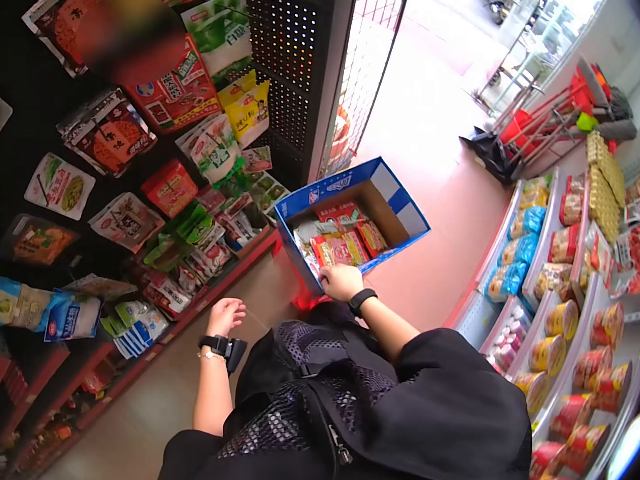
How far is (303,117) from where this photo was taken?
806mm

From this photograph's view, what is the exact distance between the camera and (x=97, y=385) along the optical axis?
861mm

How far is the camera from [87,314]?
0.580m

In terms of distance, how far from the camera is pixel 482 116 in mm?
1733

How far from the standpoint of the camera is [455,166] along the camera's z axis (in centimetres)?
162.0

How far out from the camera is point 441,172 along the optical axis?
5.493 feet

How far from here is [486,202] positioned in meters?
1.763

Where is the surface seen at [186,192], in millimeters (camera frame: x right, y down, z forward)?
(-354, -129, 665)

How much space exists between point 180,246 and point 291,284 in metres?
0.549

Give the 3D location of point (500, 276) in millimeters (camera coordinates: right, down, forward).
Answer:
(921, 182, 1156)

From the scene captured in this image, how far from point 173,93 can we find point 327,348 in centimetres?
55.6

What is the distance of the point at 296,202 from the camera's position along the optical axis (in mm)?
674

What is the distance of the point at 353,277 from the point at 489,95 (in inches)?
91.90

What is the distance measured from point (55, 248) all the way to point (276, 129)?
0.842m

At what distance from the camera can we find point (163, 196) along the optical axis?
59.1cm

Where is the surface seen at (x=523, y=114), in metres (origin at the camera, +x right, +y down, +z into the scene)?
(1.502, -0.852, 1.403)
